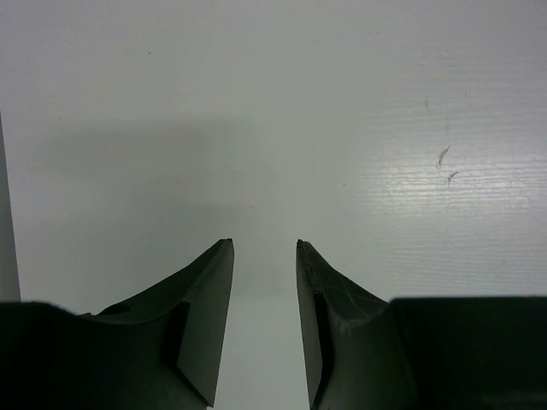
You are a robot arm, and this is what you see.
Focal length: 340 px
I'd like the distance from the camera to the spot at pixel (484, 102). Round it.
23 cm

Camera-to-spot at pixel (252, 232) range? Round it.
26 cm

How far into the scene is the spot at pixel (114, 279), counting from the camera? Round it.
28 cm

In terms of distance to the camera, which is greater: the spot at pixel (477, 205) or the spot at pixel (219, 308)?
The spot at pixel (477, 205)

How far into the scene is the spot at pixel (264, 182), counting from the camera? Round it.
25 cm

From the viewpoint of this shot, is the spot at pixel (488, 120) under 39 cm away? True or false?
True

